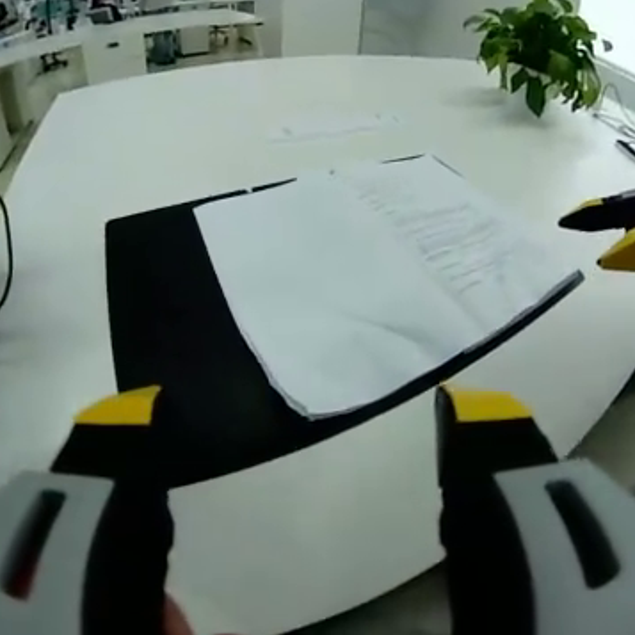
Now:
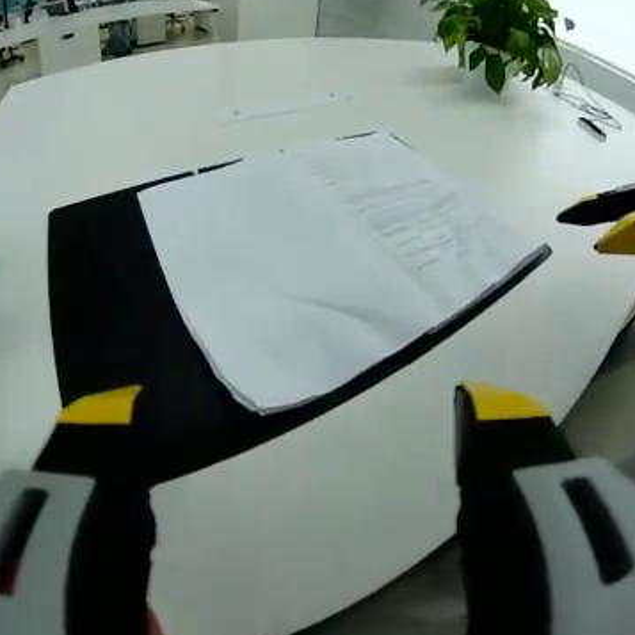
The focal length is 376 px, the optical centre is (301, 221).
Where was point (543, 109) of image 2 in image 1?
[581, 131]
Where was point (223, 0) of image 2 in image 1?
[266, 13]
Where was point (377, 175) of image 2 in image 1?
[423, 198]
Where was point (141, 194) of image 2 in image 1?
[197, 210]
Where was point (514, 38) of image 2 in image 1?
[554, 61]
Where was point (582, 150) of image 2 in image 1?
[618, 173]
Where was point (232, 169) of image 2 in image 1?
[284, 189]
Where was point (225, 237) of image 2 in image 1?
[278, 255]
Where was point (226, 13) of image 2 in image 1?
[270, 26]
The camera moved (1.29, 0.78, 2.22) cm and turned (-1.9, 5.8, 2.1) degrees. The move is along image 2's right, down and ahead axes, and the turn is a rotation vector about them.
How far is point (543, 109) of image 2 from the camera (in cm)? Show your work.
Match in image 1: (581, 131)
Lens distortion: too large to triangulate
Estimated depth ≈ 86.6 cm
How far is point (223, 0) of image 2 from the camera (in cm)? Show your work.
Match in image 1: (266, 13)
Lens distortion: too large to triangulate
Estimated depth ≈ 261.5 cm
